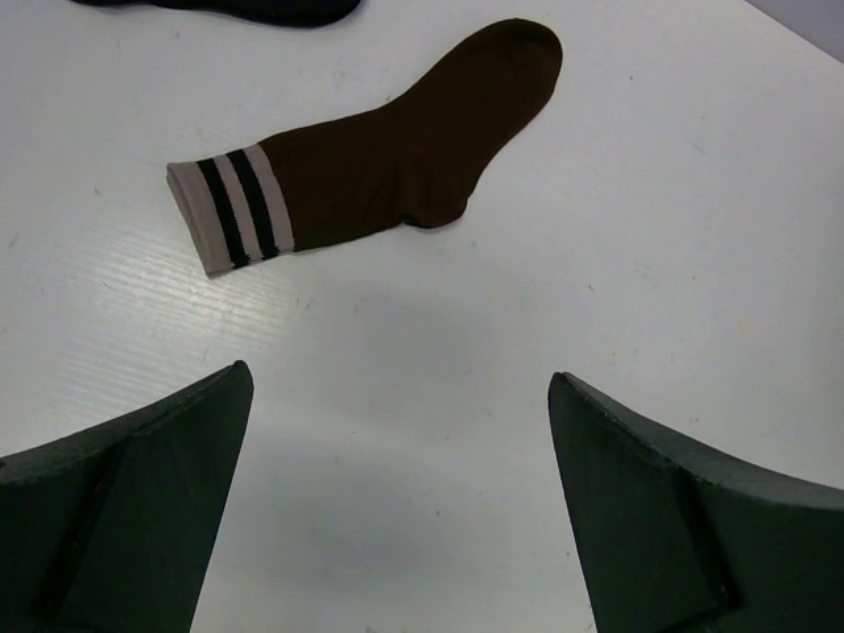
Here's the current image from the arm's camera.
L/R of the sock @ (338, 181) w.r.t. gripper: left
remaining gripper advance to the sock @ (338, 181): 8.2 in
